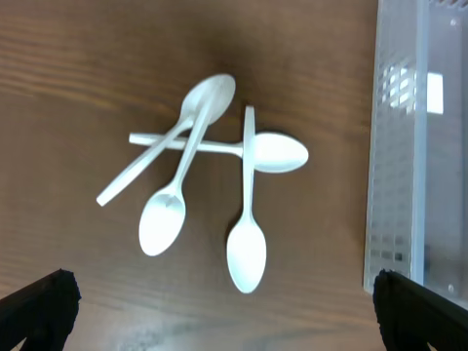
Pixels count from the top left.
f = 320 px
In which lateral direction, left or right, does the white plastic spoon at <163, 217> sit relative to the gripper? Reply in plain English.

Hmm, left.

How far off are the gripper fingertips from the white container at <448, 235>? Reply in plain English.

About 31.9 cm.

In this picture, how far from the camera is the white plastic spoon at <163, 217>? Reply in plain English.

The camera is 28.0 cm from the white plastic spoon at <163, 217>.

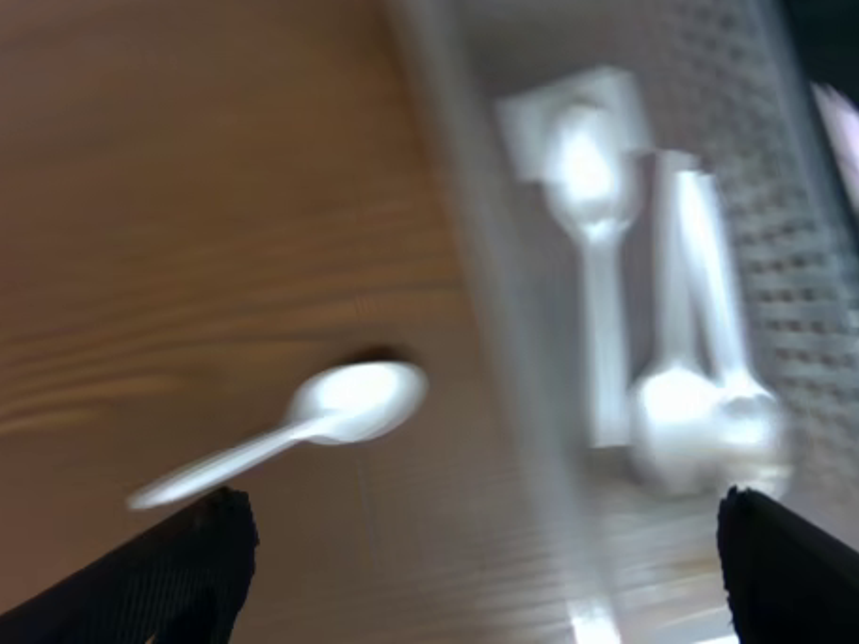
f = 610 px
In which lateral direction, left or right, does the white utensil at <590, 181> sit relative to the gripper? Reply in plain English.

Hmm, right.

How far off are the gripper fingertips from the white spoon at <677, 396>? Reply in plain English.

About 23.5 cm.

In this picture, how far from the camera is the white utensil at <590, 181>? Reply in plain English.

The camera is 31.1 cm from the white utensil at <590, 181>.

